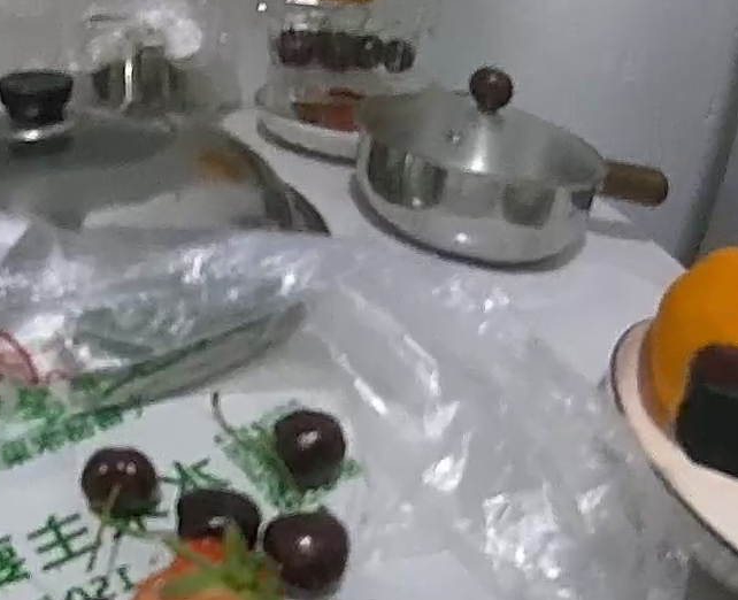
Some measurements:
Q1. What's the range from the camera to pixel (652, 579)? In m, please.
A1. 0.20 meters

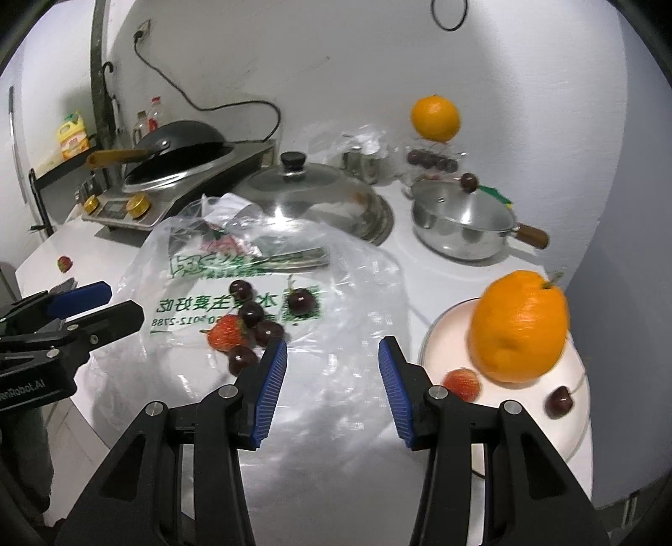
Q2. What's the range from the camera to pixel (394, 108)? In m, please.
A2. 0.50 meters

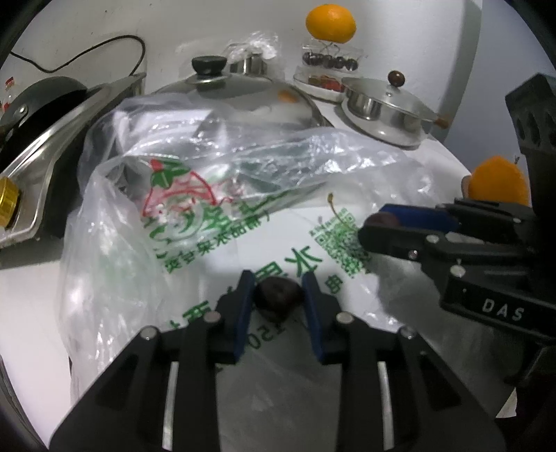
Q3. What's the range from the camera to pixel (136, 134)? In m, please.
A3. 0.10 meters

